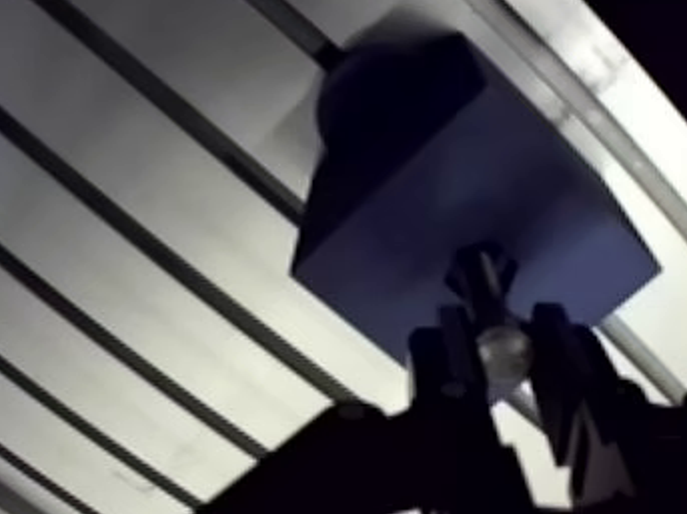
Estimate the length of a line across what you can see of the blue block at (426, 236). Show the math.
Actual size ≈ 7.6 cm
Opposite edges: (345, 318), (545, 119)
Size in the image = √((545 - 345)² + (318 - 119)²) = 282 px
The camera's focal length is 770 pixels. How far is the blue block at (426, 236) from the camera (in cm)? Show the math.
Distance = focal length × actual size / size in the image = 770 × 7.6 / 282 = 20.8 cm
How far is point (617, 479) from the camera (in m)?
0.111
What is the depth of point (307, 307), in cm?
29.6
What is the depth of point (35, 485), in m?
0.352
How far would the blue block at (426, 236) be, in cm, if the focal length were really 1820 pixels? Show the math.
Distance = focal length × actual size / size in the image = 1820 × 7.6 / 282 = 49.0 cm
